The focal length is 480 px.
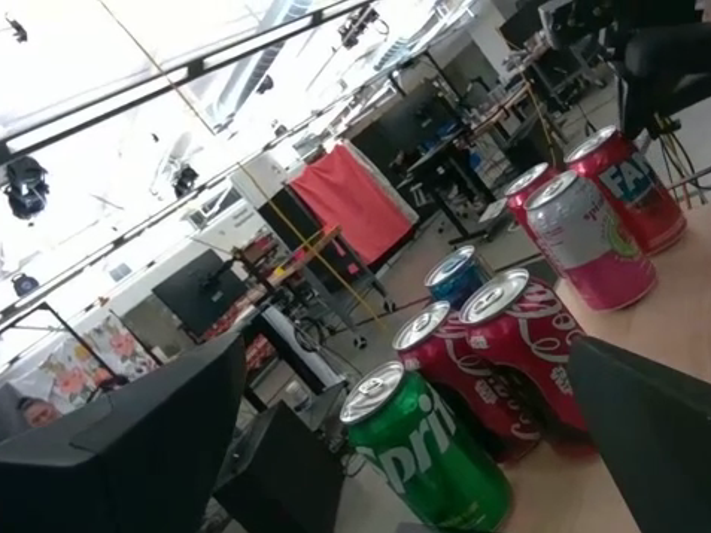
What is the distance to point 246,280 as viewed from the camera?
3.61 metres

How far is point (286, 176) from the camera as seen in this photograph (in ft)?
17.14

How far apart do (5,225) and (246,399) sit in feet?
7.85

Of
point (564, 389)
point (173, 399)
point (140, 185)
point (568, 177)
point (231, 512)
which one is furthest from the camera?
point (140, 185)

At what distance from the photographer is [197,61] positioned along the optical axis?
305.5cm

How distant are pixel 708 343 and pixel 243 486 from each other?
213.9 cm

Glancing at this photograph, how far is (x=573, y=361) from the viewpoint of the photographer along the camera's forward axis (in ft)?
0.35

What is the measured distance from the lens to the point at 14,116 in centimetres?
289.5

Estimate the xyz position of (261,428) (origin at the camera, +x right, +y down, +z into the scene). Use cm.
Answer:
(-48.1, 83.1, 247.7)

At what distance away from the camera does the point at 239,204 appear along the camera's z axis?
5.10 metres

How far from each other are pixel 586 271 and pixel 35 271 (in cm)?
458.2

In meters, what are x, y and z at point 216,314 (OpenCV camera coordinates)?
(-0.925, 0.325, 3.245)

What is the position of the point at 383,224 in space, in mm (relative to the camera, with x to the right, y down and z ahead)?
(322, -476, 5444)

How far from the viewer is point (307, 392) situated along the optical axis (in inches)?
146.45

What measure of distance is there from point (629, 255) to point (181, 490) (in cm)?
42.1

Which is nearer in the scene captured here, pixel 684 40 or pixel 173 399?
pixel 173 399

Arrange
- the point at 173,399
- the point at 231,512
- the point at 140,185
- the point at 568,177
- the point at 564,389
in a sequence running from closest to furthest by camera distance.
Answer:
the point at 173,399
the point at 564,389
the point at 568,177
the point at 231,512
the point at 140,185

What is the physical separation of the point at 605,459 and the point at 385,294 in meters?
4.67

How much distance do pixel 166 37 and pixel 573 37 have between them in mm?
3533

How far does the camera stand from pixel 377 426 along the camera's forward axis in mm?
294

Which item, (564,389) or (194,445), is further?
(564,389)

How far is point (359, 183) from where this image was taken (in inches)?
213.45

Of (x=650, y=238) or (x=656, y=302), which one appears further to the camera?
(x=650, y=238)
